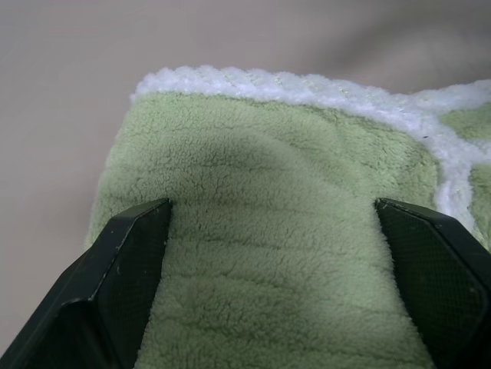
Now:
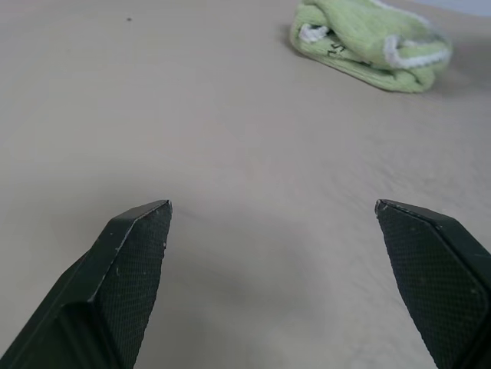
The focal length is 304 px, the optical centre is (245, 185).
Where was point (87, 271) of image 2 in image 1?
on the gripper
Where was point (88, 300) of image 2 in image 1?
on the gripper
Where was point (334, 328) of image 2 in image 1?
out of view
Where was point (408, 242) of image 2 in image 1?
on the gripper
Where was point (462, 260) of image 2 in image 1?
on the gripper
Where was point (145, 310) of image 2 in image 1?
on the gripper
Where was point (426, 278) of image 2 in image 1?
on the gripper
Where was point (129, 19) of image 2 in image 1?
out of view
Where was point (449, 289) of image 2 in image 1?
on the gripper
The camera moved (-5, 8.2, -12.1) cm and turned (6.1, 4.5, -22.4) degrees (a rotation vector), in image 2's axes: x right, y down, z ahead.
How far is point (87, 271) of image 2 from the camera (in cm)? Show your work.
Match in image 1: it moves with the camera, so can't triangulate
Depth by eye ~ 6.2 cm
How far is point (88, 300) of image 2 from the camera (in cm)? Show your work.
Match in image 1: it moves with the camera, so can't triangulate
Depth by eye ~ 5.7 cm
